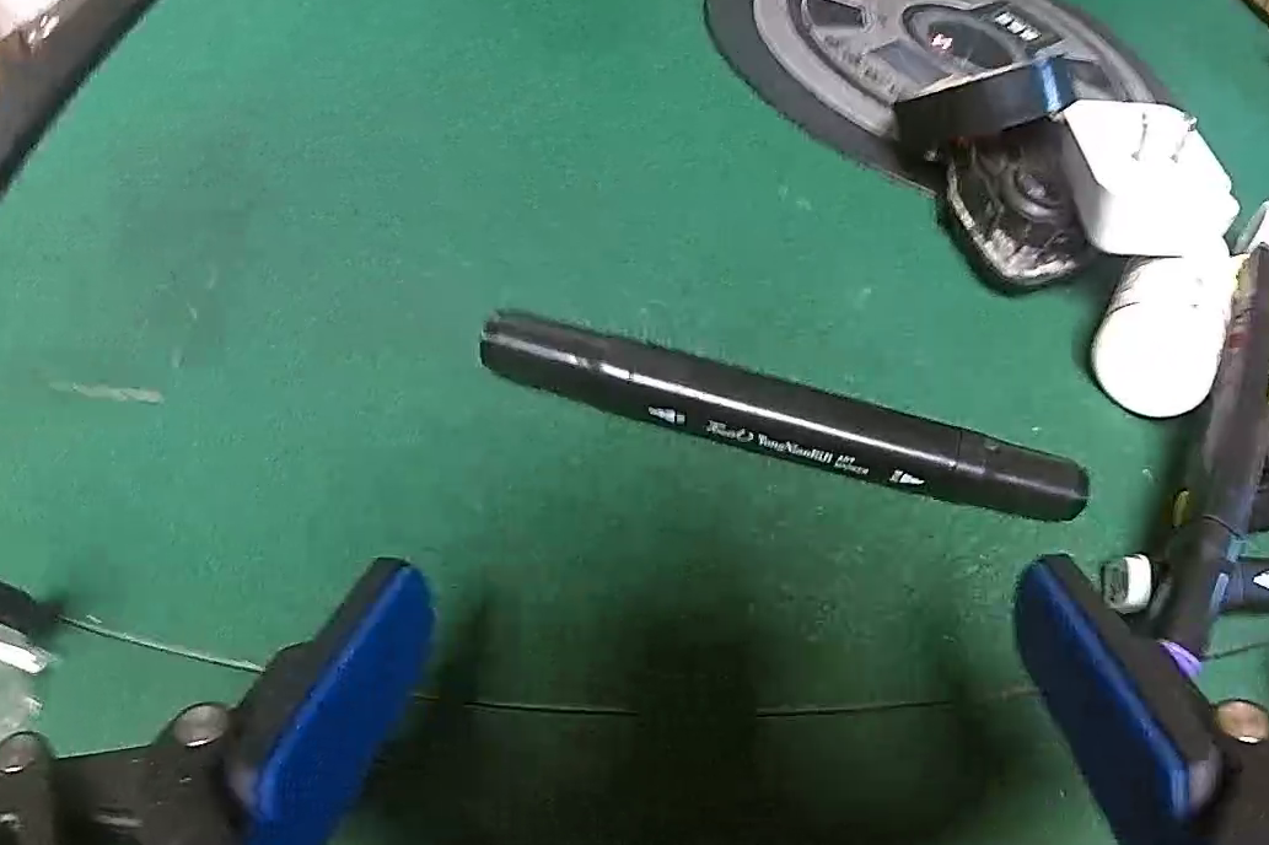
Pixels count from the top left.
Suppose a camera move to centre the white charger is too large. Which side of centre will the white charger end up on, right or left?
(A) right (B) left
B
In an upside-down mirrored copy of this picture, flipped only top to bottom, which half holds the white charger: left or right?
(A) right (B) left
A
